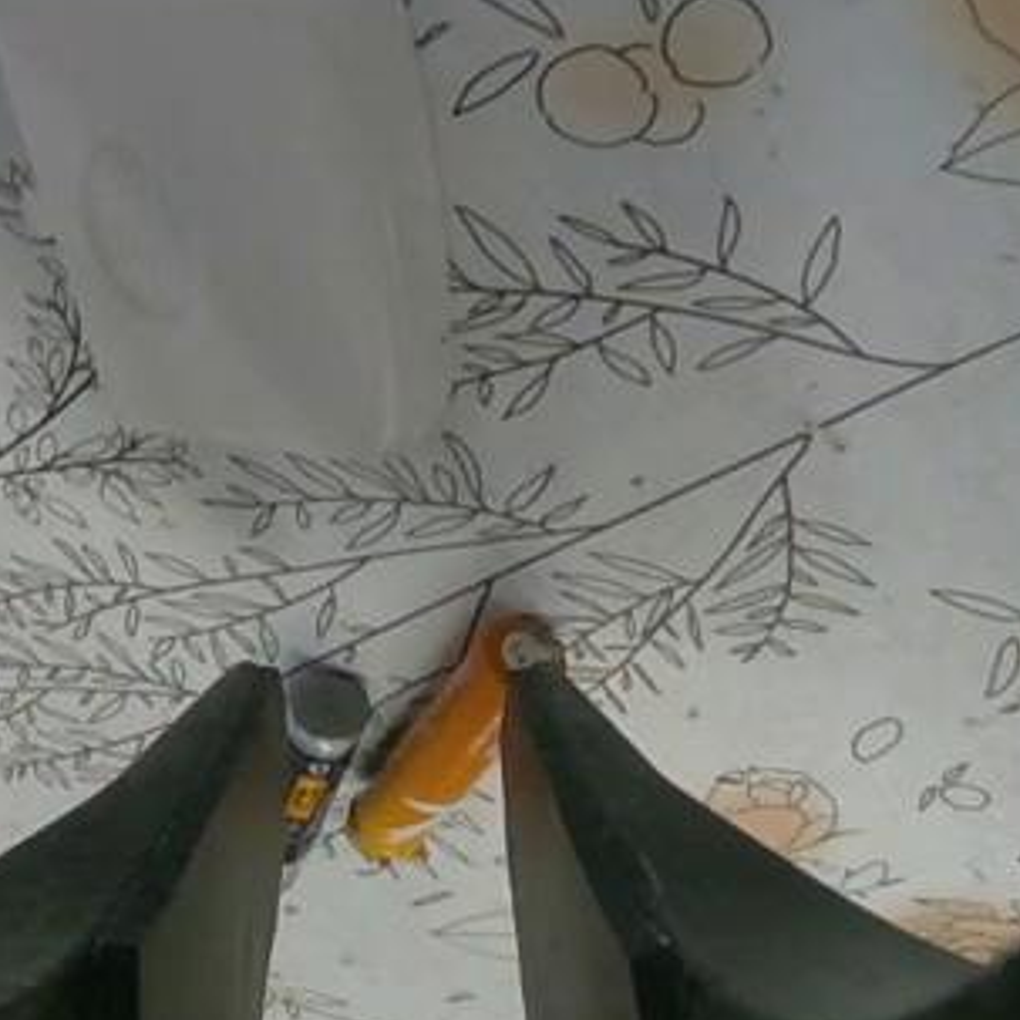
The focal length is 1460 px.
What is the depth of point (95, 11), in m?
0.12
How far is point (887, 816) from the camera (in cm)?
17.4
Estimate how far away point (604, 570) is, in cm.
15.6
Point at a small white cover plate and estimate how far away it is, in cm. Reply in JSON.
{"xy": [223, 200], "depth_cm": 12.6}
